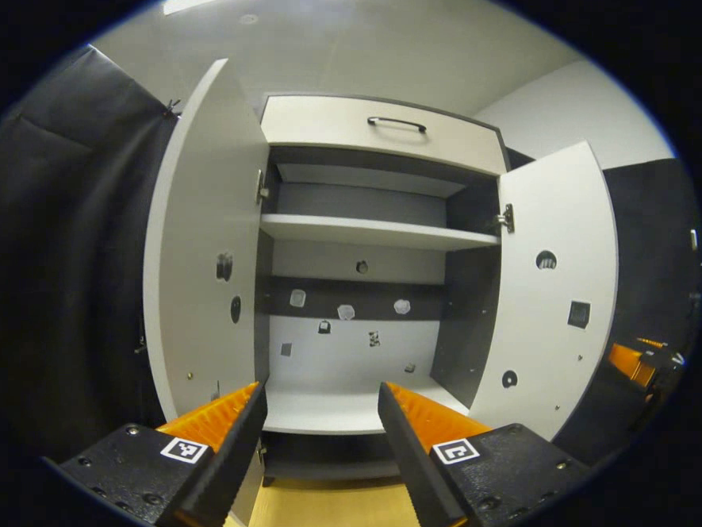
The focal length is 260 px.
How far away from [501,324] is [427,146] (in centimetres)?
41.2

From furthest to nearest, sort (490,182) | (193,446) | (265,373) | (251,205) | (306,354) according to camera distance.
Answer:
(306,354), (265,373), (490,182), (251,205), (193,446)

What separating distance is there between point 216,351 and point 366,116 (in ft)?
1.638

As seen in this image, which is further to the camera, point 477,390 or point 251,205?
point 477,390

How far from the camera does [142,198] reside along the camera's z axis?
1.683 ft

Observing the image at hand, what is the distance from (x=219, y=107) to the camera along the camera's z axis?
6.90 inches

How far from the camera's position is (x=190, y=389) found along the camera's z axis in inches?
6.24

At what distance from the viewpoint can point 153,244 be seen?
0.131m

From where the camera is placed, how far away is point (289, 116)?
395 mm

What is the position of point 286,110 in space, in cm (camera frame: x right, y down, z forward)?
(-11.2, -33.7, 39.6)

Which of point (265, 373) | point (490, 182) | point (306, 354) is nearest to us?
point (490, 182)

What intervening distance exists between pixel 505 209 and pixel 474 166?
0.381 feet

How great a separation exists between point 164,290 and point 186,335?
55 millimetres

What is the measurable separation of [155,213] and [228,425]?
15.5 centimetres

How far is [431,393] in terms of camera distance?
0.597 meters

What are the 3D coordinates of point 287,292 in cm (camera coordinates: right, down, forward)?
(-17.6, 9.1, 68.5)

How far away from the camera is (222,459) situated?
55 millimetres

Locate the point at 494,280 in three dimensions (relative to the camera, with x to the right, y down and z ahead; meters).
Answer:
(0.313, 0.037, 0.488)

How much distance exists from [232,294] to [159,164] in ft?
2.220

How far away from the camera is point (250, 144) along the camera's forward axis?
295 millimetres

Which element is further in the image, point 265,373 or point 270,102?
point 265,373

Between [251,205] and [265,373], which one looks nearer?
[251,205]

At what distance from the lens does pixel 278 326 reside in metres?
0.676
